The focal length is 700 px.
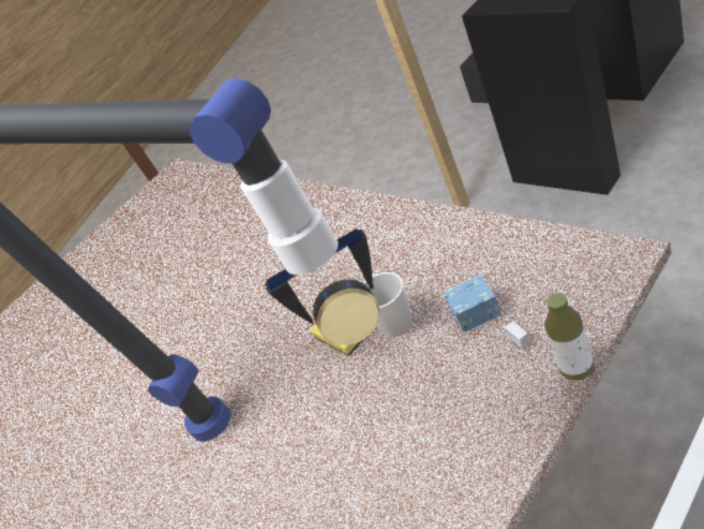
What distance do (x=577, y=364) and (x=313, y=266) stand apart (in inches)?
19.35

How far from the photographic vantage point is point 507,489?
1025mm

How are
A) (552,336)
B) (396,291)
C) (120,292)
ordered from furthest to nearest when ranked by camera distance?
(120,292)
(396,291)
(552,336)

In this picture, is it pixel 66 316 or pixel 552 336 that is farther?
pixel 66 316

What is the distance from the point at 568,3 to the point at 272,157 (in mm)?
1729

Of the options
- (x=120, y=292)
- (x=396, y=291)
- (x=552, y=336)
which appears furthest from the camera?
(x=120, y=292)

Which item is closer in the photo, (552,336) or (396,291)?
(552,336)

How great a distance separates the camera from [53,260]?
3.657ft

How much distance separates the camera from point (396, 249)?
152.6 centimetres

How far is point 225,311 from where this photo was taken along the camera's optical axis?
1.605m

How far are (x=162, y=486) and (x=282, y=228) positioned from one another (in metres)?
0.709

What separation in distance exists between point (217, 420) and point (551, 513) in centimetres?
98.6

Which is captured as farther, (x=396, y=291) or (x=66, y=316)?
(x=66, y=316)

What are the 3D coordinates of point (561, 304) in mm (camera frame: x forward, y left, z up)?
(1025, -307, -58)

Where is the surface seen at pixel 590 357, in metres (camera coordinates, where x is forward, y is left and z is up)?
(1.098, -0.376, -0.146)

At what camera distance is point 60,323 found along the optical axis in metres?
1.845

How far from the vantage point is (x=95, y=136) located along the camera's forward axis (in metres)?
0.827

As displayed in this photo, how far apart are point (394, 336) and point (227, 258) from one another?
1.963ft

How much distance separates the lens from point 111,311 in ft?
3.868

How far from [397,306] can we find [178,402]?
0.425m

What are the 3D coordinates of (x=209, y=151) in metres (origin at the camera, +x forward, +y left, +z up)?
(0.768, 0.155, 0.123)

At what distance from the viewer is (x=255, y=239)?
1.773 meters

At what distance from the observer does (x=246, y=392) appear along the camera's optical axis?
138.8cm
